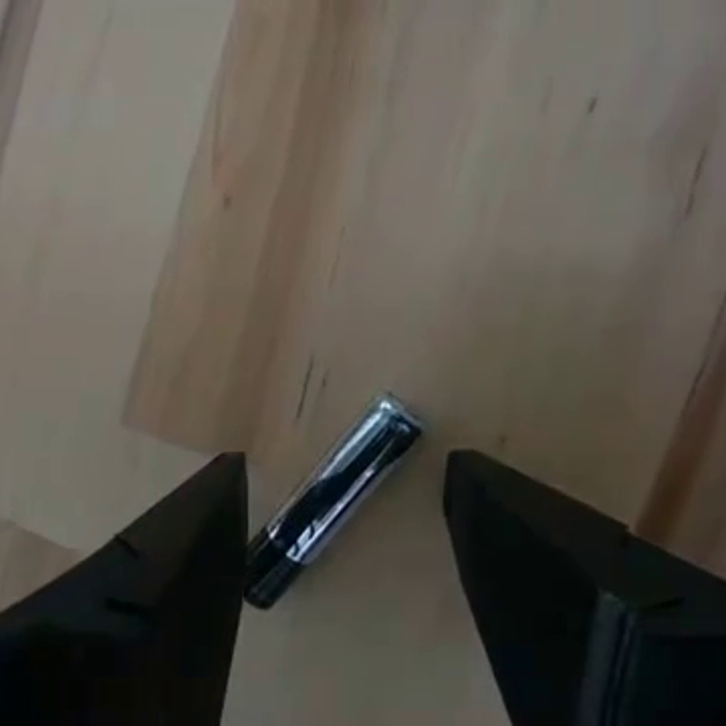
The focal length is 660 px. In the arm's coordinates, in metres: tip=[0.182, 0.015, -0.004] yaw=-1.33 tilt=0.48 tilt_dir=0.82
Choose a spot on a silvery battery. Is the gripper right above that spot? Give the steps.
Silvery battery: pixel (333, 501)
Where the gripper would land: (345, 480)
Gap right in the image ≈ -0.002 m
Gap up in the image ≈ -0.004 m
Image right, in the arm's axes = (cos(yaw), sin(yaw)) = (cos(-1.33), sin(-1.33)) = (0.238, -0.971)
Image up, in the arm's axes = (-sin(yaw), cos(yaw)) = (0.971, 0.238)
Move = gap right * image right + gap up * image up = -0.002 * (0.238, -0.971) + (-0.004) * (0.971, 0.238) = (-0.004, 0.001) m
Goal = tip + move = (0.182, 0.015) + (-0.004, 0.001) = (0.178, 0.016) m
Length of the move = sqrt((-0.004)^2 + 0.001^2) = 0.004 m
Lined up (within 0.02 m)? 0.004 < 0.02, so yes
